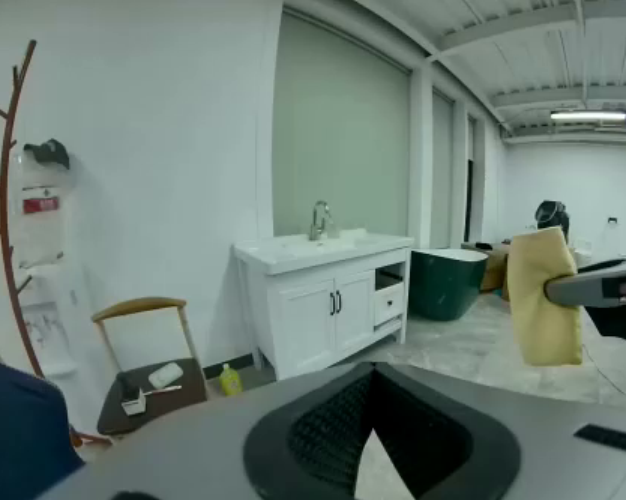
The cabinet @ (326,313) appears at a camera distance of 1138 millimeters.
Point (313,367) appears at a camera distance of 1133 millimeters.
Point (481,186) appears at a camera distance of 3083 millimeters.
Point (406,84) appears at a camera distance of 2064 millimeters.
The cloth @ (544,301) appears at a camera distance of 154 millimeters.
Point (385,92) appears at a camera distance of 1926 millimeters.
